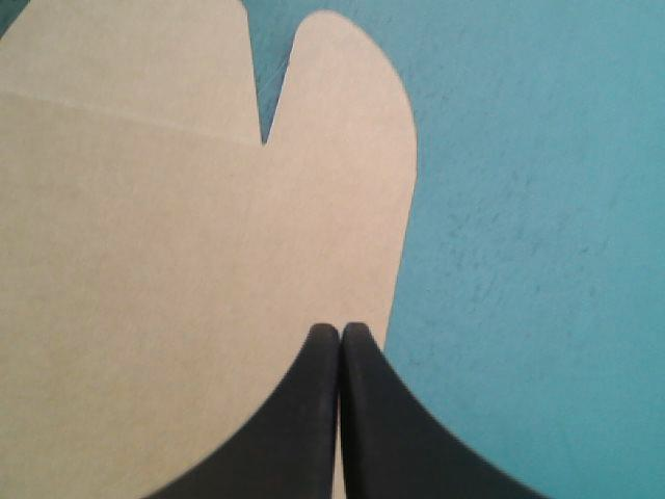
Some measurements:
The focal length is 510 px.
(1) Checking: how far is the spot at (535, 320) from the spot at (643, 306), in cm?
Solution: Approx. 7.7 cm
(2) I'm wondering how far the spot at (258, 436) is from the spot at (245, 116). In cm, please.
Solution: Approx. 28.2 cm
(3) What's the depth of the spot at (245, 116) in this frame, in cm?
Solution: Approx. 33.3 cm
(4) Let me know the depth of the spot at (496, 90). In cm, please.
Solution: Approx. 35.5 cm
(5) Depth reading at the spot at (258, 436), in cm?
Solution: Approx. 7.4 cm
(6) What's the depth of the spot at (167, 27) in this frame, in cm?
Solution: Approx. 33.3 cm
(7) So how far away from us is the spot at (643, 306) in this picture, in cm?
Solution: Approx. 35.0 cm
